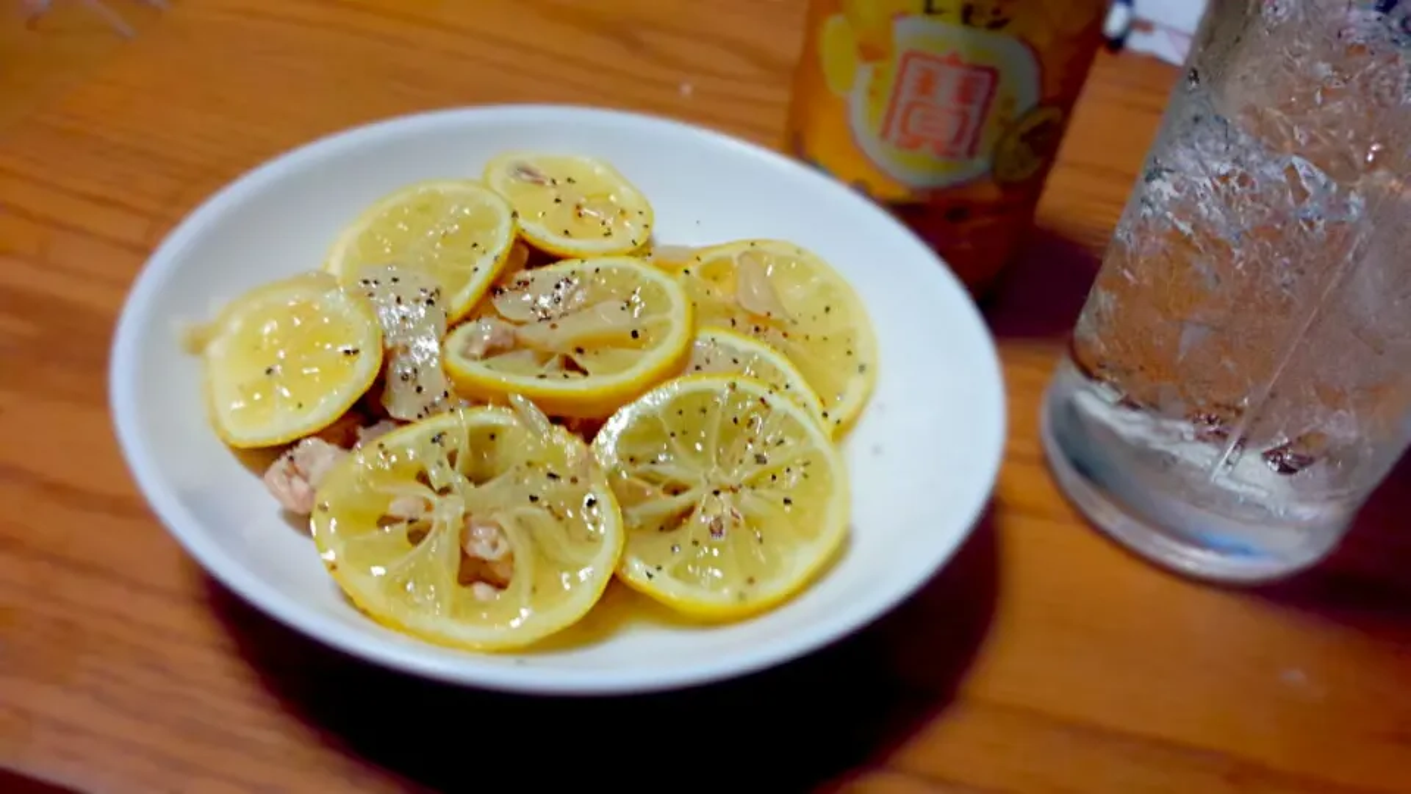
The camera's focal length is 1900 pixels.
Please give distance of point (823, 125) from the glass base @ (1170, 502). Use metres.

Around 0.116m.

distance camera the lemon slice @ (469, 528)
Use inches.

That's 14.5in.

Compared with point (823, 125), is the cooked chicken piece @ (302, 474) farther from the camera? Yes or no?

no

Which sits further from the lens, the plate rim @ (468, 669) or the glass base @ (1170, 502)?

The glass base, it's more distant.

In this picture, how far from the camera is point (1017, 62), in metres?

Depth: 0.406m.

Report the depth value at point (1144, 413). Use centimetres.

Approximately 40.3cm.

